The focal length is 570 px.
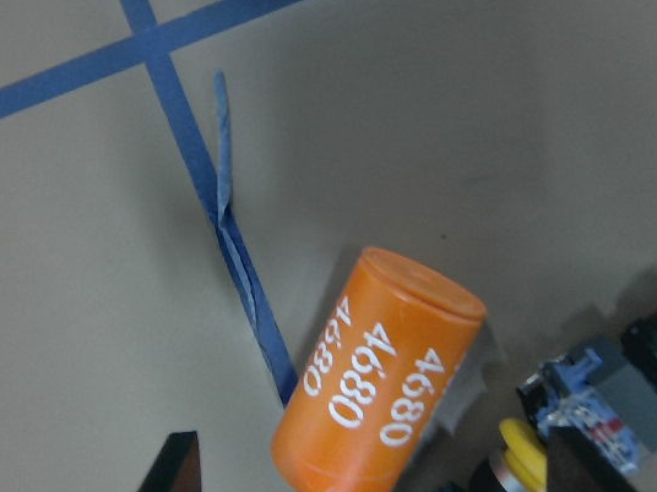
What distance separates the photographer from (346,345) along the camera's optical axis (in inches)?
7.20

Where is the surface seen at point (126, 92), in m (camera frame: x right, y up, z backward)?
(-0.074, 0.057, -0.208)

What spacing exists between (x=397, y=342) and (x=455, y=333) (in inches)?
0.72

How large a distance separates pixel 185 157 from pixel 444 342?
0.115 m

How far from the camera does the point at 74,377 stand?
234mm

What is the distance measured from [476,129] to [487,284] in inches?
2.31

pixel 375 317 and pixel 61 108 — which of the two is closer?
pixel 375 317

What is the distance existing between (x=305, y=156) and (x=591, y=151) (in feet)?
0.339

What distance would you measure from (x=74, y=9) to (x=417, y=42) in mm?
124

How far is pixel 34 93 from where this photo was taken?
0.209 m

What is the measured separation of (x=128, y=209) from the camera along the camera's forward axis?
0.218 meters

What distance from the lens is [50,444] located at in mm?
241

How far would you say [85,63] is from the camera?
0.206 m

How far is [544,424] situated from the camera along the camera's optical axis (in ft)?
0.666

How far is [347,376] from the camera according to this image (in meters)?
0.182

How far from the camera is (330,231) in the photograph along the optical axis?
216mm

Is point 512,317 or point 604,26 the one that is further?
point 512,317

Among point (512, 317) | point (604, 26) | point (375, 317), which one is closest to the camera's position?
point (375, 317)

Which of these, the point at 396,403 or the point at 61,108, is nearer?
the point at 396,403

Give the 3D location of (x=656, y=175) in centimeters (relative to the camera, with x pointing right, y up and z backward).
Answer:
(11.9, 2.6, -20.7)

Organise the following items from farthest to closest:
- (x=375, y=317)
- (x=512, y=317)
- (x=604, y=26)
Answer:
(x=512, y=317)
(x=604, y=26)
(x=375, y=317)

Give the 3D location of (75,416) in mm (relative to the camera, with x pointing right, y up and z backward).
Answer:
(-106, -72, -238)

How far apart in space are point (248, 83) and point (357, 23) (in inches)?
1.75
